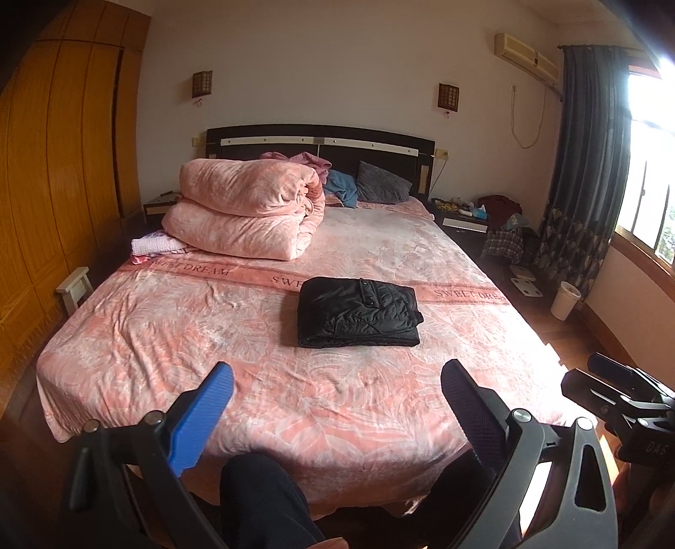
Q: I'm trying to figure out if the surface at (360,205) or the surface at (508,239) is closer to the camera. Which?
A: The surface at (360,205)
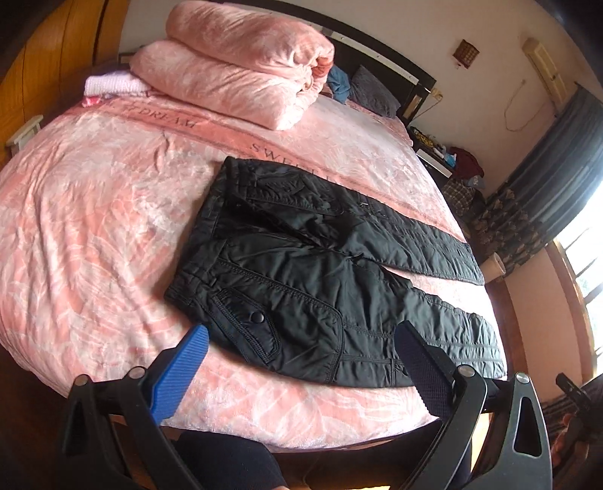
Q: I'm trying to figure out if the surface at (294,438) or the surface at (336,414) is closer to the camera. Which?
A: The surface at (294,438)
